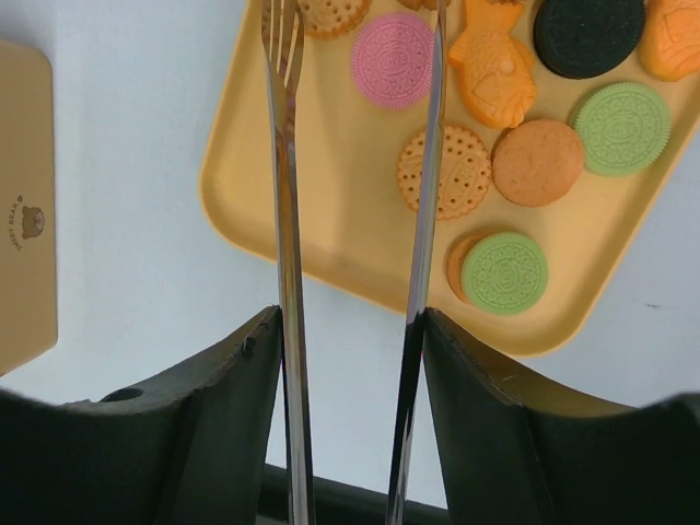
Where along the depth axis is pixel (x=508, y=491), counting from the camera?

about 0.068 m

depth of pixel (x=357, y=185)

about 0.231 m

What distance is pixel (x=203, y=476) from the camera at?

about 0.071 m

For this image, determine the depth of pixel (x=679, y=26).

about 0.185 m

